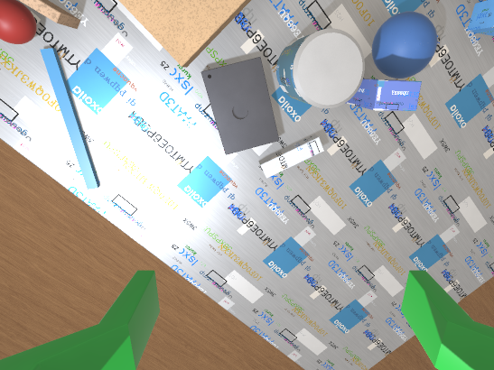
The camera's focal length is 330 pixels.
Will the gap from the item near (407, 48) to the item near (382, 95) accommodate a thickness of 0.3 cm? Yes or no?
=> Yes.
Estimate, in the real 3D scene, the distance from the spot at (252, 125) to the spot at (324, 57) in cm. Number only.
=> 13.3
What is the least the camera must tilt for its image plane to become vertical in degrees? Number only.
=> 71
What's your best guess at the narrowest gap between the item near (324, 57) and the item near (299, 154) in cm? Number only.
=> 4.7
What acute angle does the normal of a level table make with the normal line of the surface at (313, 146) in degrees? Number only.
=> 1
